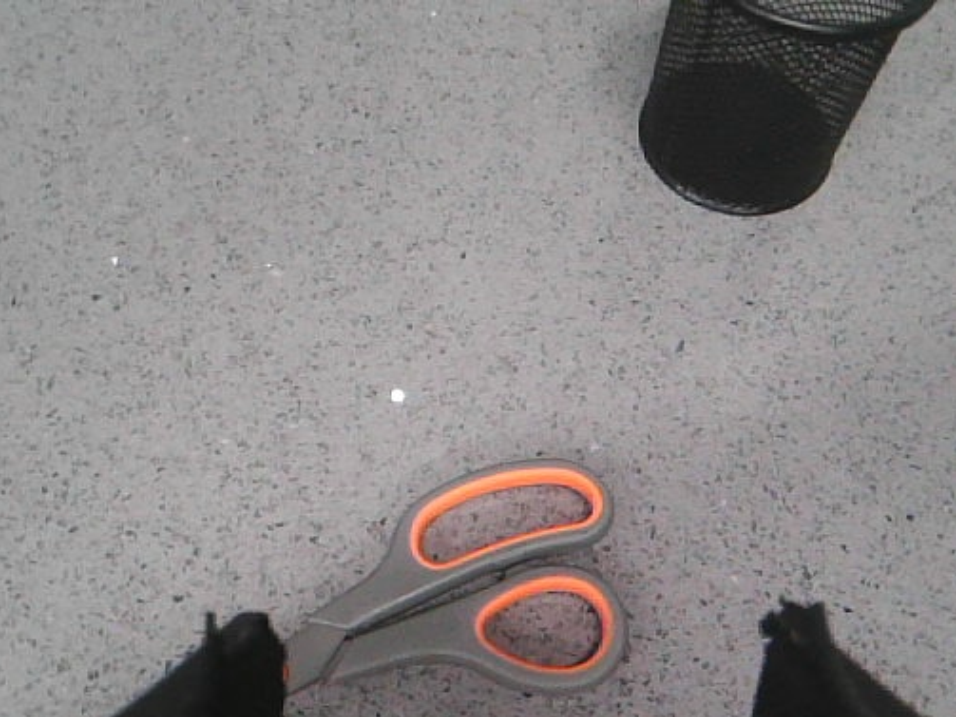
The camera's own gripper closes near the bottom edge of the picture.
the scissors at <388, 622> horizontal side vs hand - left
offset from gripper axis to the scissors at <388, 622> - 4 centimeters to the left / 9 centimeters down
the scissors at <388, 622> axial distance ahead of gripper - 16 centimeters
